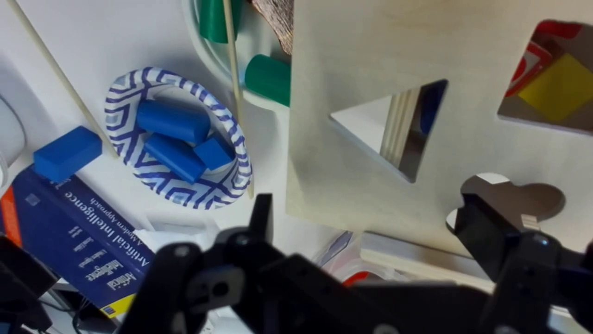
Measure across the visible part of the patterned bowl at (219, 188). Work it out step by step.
Real size ≈ 14.9 cm
Opposite edges: (114, 82), (240, 195)
Size in pixels = sqrt((240 - 114)^2 + (195 - 82)^2) = 169 px
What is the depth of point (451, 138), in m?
0.148
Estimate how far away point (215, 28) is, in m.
0.249
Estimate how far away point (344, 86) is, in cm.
15.1
